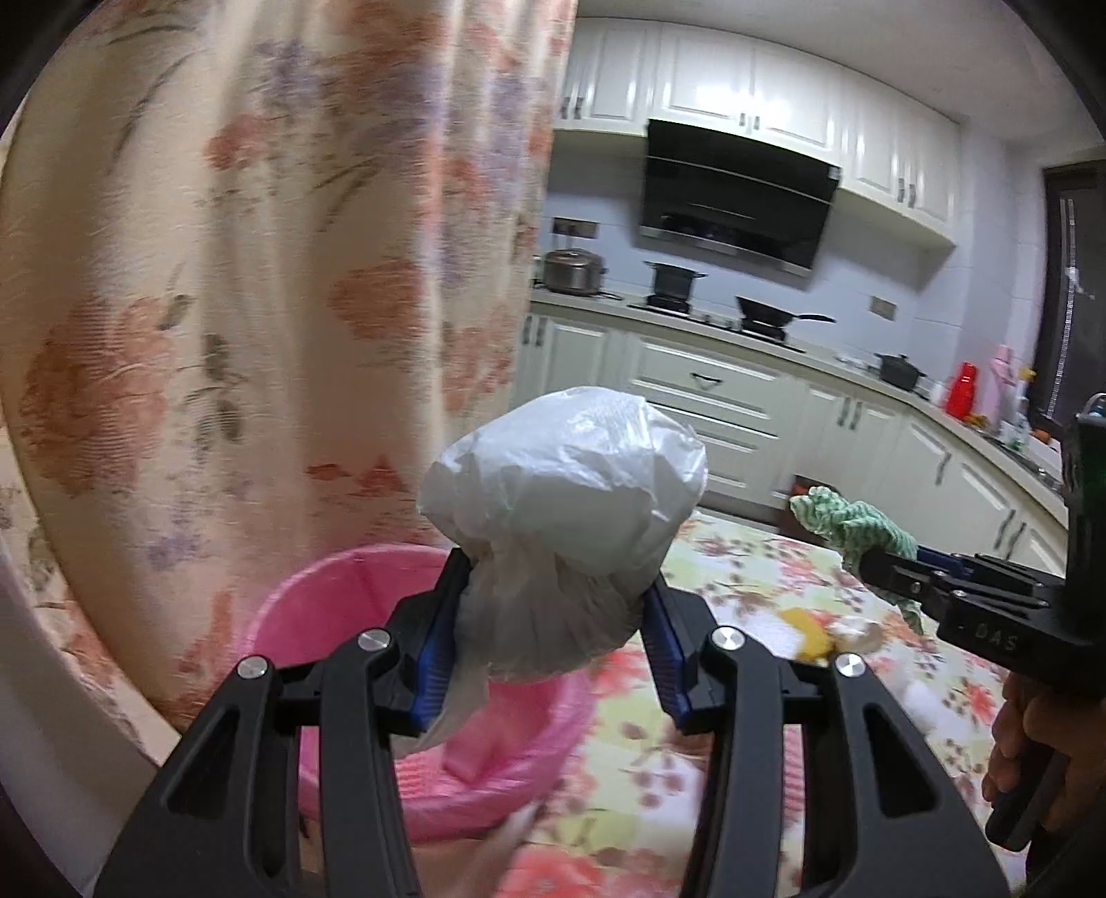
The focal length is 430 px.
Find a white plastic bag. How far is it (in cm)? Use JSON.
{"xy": [566, 500], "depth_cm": 8.8}
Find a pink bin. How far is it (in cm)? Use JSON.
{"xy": [477, 790], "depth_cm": 16.9}
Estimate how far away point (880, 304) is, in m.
1.665
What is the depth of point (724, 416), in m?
1.666
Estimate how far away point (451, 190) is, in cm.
35.1
